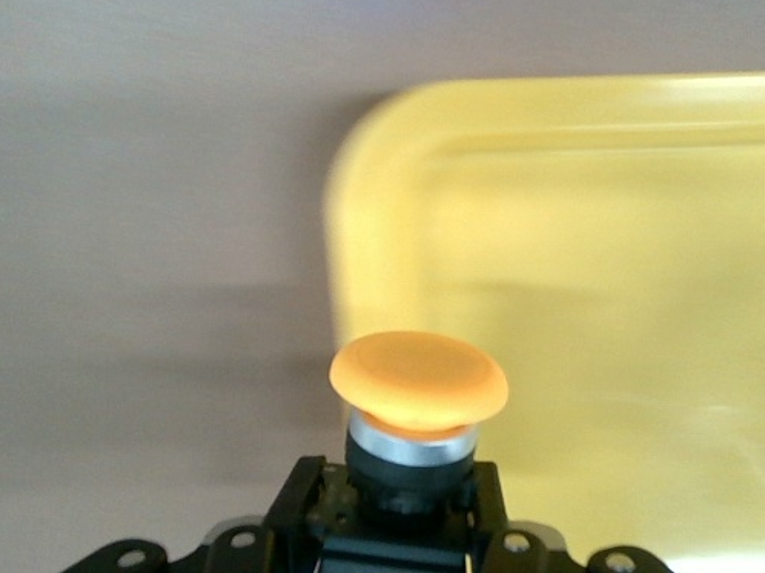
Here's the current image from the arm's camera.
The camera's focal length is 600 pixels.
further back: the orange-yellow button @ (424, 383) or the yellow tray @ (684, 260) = the yellow tray
